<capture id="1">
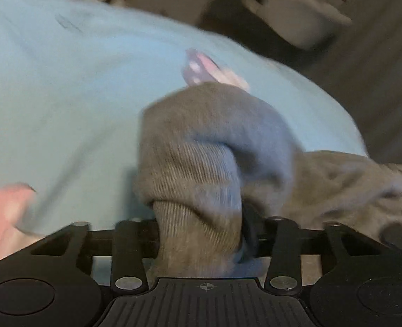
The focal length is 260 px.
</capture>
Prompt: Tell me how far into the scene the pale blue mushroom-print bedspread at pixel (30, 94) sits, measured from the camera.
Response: Estimated at 22.4 centimeters.

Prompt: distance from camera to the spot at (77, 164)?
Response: Its depth is about 22.1 centimeters.

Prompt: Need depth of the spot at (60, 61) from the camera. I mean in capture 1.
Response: Around 26.4 centimeters.

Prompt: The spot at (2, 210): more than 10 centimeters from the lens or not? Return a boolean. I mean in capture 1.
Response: True

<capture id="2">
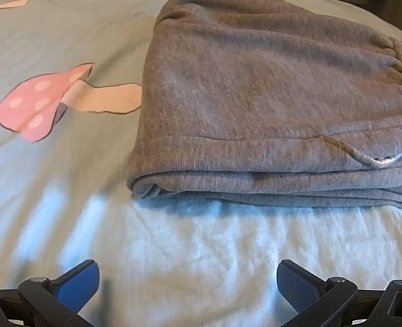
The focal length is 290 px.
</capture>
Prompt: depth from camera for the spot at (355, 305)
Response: It's about 7.9 centimeters away.

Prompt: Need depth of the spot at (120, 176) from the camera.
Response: Looks like 20.9 centimeters.

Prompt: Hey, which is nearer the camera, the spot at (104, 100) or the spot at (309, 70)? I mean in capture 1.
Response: The spot at (104, 100) is nearer the lens.

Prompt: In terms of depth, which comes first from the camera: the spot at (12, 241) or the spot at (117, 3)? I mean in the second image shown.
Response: I'd say the spot at (12, 241).

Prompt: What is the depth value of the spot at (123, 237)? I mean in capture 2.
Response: 18.0 centimeters.

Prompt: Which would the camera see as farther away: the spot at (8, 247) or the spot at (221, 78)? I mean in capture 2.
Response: The spot at (221, 78), by depth.

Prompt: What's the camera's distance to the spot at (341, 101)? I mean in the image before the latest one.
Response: The spot at (341, 101) sits about 130.5 centimeters away.

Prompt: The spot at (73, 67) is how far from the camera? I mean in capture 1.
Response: Roughly 27.0 centimeters from the viewpoint.

